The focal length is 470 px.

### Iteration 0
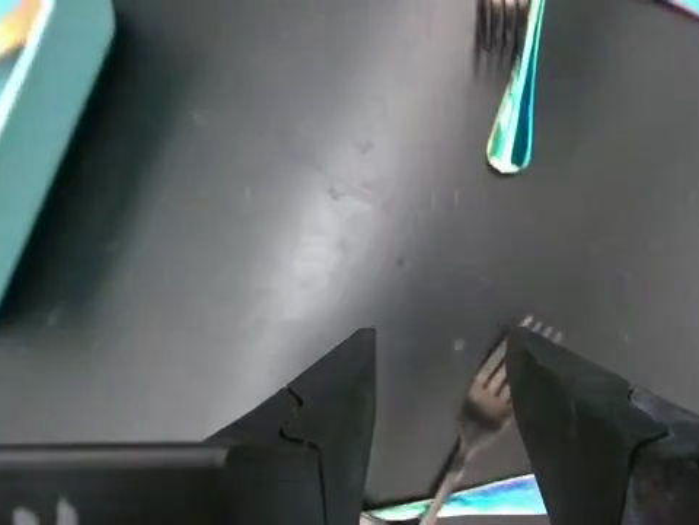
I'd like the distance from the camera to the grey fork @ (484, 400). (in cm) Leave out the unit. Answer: 21
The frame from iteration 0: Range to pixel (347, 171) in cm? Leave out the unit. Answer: 22

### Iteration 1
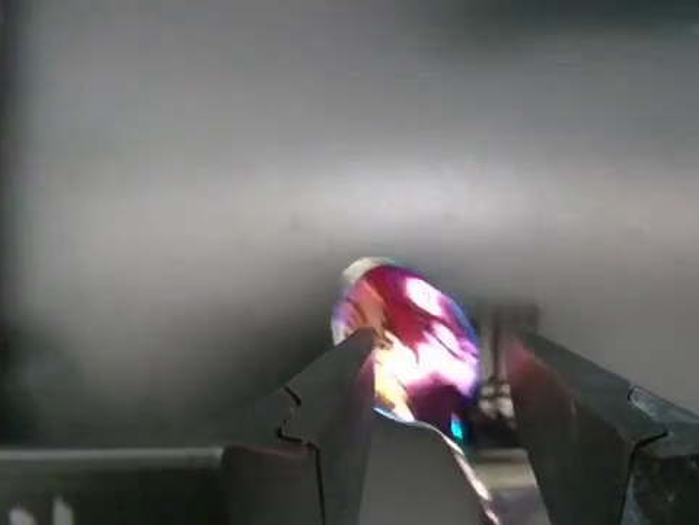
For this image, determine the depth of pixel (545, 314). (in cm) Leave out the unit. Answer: 14
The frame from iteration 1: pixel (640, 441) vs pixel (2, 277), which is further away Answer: pixel (2, 277)
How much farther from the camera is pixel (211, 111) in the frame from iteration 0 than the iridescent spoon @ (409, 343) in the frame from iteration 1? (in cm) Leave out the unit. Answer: 10
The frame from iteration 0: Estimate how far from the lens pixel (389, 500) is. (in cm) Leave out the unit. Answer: 21
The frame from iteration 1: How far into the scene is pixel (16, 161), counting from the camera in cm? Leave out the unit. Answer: 15
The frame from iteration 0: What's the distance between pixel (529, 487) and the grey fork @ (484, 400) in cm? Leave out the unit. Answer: 4
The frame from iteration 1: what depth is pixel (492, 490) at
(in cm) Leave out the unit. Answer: 13
